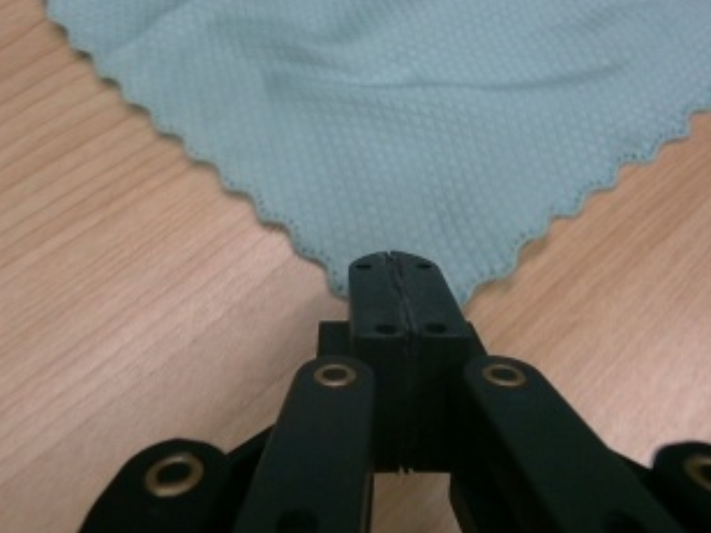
From where the picture was taken, the surface at (167, 434) is about 0.103 meters away.
Measured from the camera, the closer of the surface at (15, 365) and the surface at (474, 14) is the surface at (15, 365).
The distance between the lens and the cloth @ (428, 93) is 0.142 meters.
The surface at (169, 204) has a depth from the camera of 0.126 meters.
The distance separating the cloth @ (428, 93) and the surface at (169, 204) is roughly 0.077 meters.
